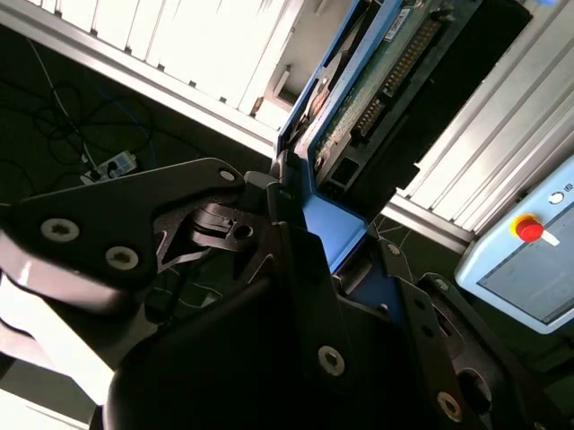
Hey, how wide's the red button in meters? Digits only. 0.028
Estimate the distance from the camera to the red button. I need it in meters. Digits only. 0.449
